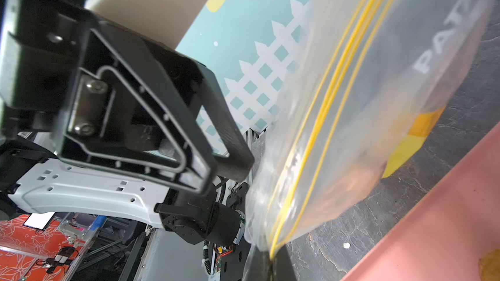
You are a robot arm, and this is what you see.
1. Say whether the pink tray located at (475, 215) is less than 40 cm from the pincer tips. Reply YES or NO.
YES
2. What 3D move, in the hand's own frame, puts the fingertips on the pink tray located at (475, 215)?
right by 16.6 cm, down by 3.5 cm, forward by 5.7 cm
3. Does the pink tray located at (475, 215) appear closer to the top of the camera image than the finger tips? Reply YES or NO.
YES
